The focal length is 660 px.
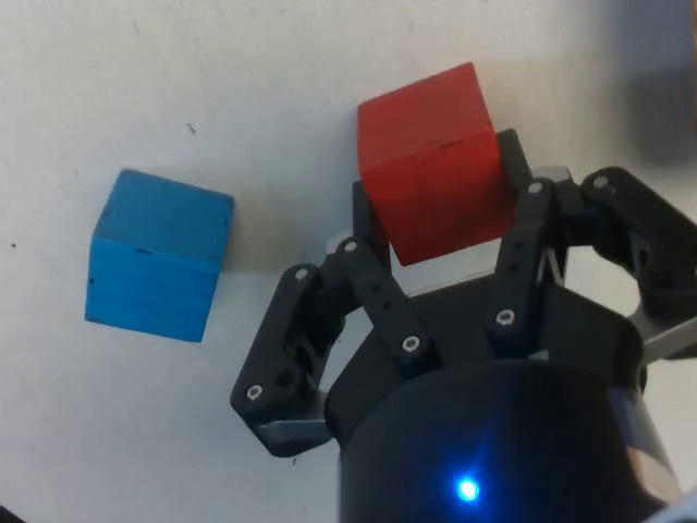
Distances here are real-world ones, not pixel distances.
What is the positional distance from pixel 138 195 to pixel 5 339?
0.483ft

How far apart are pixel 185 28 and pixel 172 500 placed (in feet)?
1.14

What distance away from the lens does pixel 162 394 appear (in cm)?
39.6

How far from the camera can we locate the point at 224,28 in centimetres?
24.9

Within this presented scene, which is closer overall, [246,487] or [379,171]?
[379,171]

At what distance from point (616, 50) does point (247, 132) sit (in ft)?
0.49

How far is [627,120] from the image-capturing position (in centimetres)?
27.4

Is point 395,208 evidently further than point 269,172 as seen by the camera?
No

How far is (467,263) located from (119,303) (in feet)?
0.53

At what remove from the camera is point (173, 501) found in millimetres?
477

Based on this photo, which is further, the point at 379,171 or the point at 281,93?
the point at 281,93

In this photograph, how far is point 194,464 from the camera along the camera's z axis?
0.45m

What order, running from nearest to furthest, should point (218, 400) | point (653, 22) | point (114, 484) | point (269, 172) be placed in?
point (653, 22) < point (269, 172) < point (218, 400) < point (114, 484)

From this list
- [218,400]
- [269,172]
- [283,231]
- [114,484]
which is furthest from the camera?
[114,484]

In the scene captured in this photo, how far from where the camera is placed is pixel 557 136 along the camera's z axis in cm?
27.9

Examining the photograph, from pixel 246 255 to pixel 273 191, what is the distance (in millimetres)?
41

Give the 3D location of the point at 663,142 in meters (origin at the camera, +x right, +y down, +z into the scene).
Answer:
(0.132, -0.055, 0.281)

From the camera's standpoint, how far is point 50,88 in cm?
26.5

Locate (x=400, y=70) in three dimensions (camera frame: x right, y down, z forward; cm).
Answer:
(1.9, -7.9, 25.9)

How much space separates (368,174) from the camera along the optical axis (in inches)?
8.93

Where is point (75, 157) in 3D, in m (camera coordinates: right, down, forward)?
(-0.118, -0.050, 0.287)

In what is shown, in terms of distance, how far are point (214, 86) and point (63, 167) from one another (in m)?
0.08

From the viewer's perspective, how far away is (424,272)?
1.083 feet
